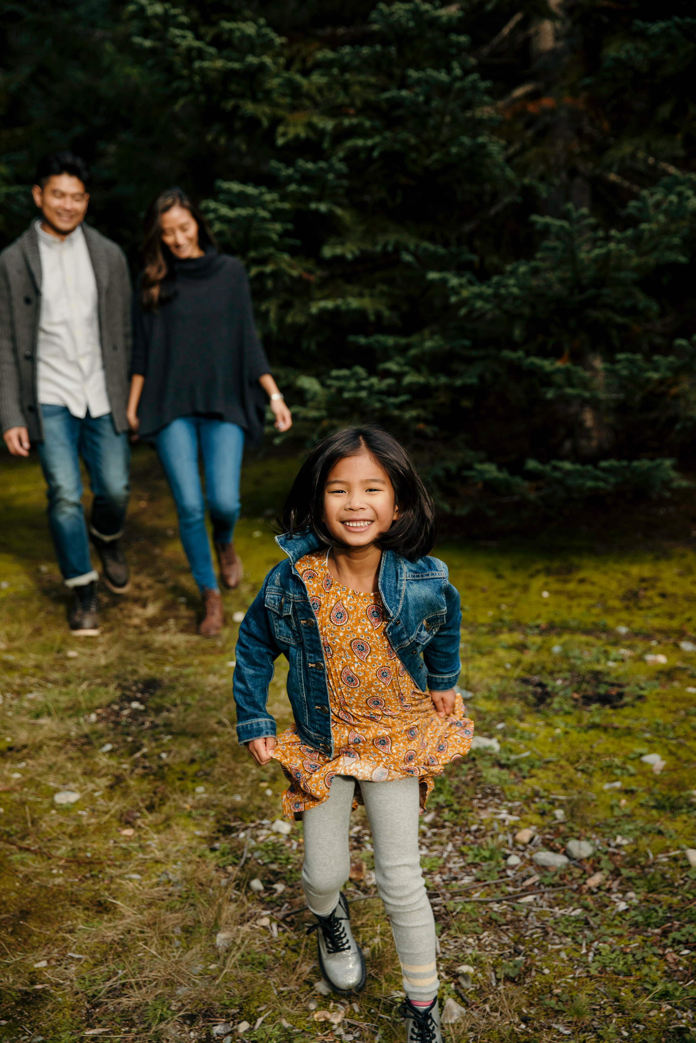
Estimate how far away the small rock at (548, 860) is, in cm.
281.4
